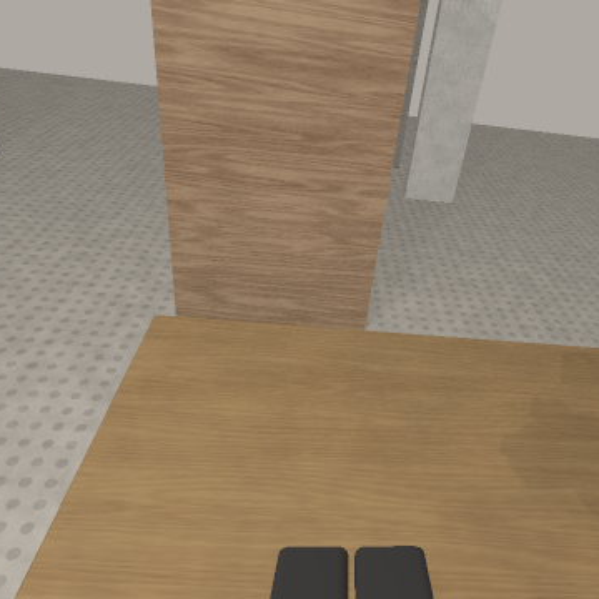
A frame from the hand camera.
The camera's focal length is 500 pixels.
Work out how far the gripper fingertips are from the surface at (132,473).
~15.9 inches
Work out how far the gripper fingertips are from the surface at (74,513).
~15.5 inches
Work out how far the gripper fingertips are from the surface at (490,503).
~16.0 inches
